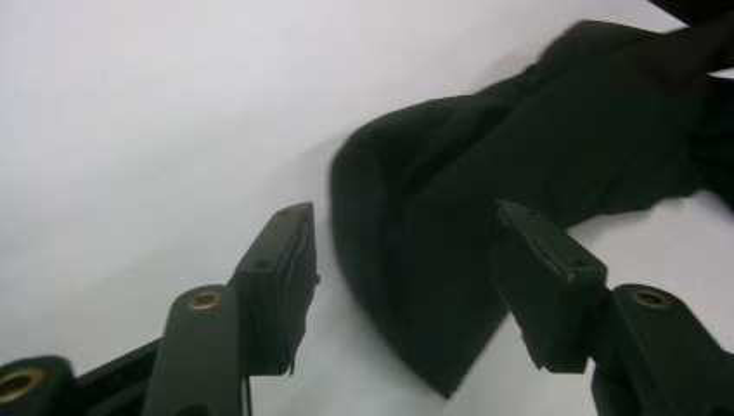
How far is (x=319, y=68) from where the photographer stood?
0.766 ft

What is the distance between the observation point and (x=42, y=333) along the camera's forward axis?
5.05 inches

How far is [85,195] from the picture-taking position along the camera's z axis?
15.7 centimetres

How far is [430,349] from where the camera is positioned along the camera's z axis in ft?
0.455

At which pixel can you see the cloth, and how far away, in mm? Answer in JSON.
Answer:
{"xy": [520, 148], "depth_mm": 174}

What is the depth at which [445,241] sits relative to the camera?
149 mm

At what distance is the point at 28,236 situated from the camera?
0.471 ft

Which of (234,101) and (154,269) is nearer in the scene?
(154,269)

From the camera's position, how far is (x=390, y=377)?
146 mm

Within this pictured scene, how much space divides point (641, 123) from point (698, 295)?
0.100 meters

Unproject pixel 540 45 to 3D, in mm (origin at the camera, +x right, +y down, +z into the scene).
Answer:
(145, -135, 311)

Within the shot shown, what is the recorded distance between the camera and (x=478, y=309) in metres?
0.151

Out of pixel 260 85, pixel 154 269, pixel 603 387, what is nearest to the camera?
pixel 603 387

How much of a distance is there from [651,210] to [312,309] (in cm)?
22.0

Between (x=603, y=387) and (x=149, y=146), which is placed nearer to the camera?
(x=603, y=387)

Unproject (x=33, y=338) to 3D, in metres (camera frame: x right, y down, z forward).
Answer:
(-0.113, 0.044, 0.127)

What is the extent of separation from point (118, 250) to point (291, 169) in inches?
3.21

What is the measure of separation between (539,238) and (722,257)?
22.9 centimetres
